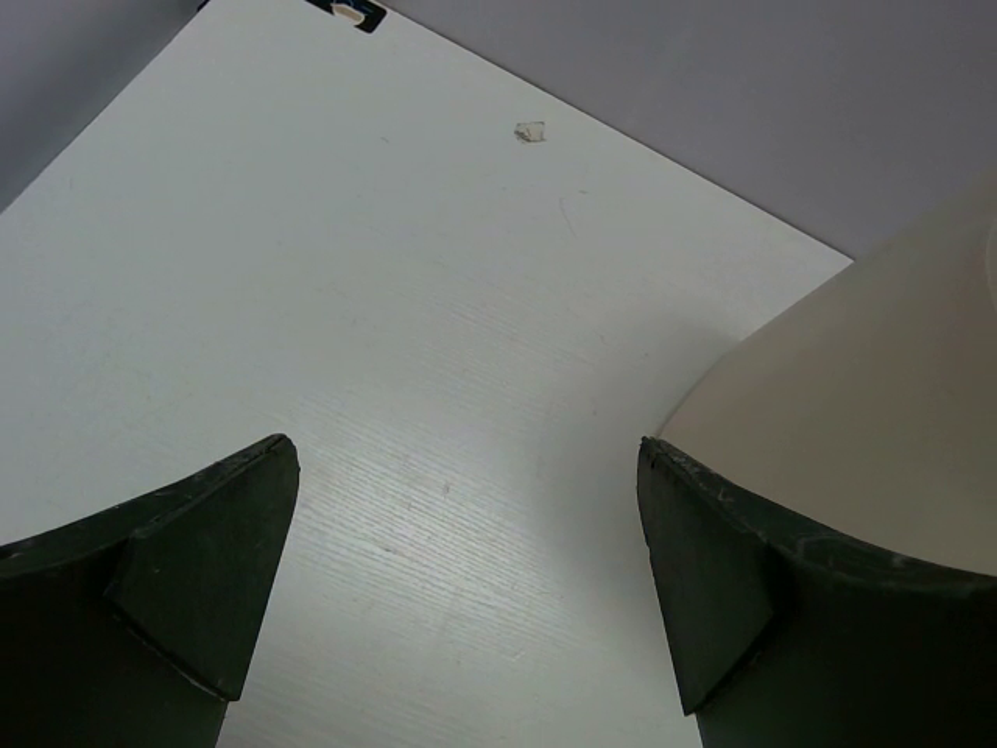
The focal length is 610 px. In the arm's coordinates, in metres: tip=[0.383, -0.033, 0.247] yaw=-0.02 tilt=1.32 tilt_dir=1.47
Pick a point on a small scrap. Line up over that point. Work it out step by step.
Small scrap: pixel (530, 131)
Going straight down, the gripper lands at: (359, 564)
Offset right in the picture ≈ 0.107 m
Offset up in the picture ≈ 0.348 m
Picture right, in the arm's axes = (cos(yaw), sin(yaw)) = (cos(-0.02), sin(-0.02)) = (1.000, -0.020)
Picture up, in the arm's axes = (-sin(yaw), cos(yaw)) = (0.020, 1.000)
Move = offset right × picture right + offset up × picture up = 0.107 × (1.000, -0.020) + 0.348 × (0.020, 1.000) = (0.114, 0.346) m
Target = tip + move = (0.383, -0.033) + (0.114, 0.346) = (0.497, 0.313) m
Distance to move = √(0.114² + 0.346²) = 0.364 m
Lined up already (within 0.02 m)? 0.364 ≥ 0.02, so no
